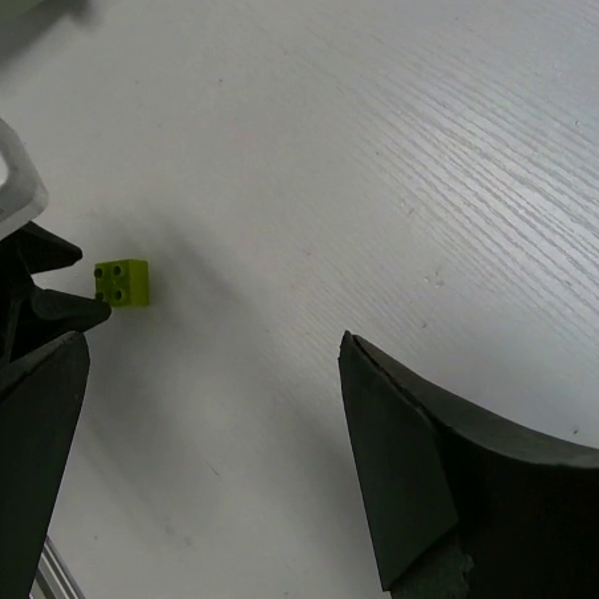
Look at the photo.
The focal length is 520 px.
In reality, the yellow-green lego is 36 mm wide.
